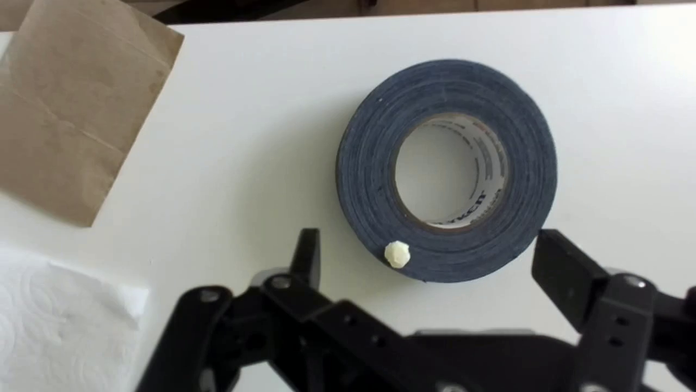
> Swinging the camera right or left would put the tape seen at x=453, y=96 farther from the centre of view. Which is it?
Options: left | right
left
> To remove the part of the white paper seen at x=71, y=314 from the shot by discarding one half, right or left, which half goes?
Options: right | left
left
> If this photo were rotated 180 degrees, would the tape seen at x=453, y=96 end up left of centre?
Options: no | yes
yes
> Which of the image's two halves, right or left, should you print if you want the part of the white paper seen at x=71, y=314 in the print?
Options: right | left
left
